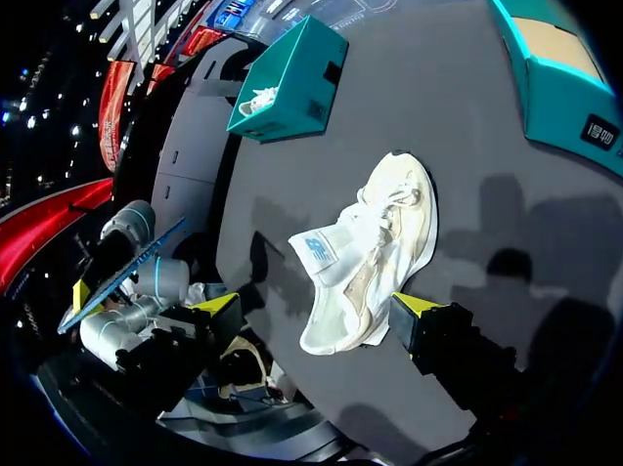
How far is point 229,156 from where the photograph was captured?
240.1cm

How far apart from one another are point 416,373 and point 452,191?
0.264 meters

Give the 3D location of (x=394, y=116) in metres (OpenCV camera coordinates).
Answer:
(0.142, -0.196, 0.291)

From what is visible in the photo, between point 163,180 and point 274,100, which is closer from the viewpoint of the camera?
point 274,100

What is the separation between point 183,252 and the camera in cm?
236.4

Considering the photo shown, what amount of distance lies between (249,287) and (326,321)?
454mm

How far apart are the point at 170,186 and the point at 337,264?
2.590 metres

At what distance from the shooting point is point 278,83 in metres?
0.642

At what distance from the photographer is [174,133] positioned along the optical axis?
1855 millimetres

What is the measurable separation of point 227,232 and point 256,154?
38.1 centimetres

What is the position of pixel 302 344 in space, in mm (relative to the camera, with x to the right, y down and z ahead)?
(-11, 143, 238)

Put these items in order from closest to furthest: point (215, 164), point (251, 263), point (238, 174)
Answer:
point (251, 263), point (238, 174), point (215, 164)

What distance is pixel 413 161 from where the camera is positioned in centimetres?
22.2

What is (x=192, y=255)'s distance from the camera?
245.5 centimetres

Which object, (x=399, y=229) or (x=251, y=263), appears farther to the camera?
(x=251, y=263)

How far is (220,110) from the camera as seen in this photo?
6.916 ft

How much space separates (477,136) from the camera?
0.186 meters

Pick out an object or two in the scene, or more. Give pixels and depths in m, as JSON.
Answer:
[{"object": "shoe", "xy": [366, 247], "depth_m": 0.210}]
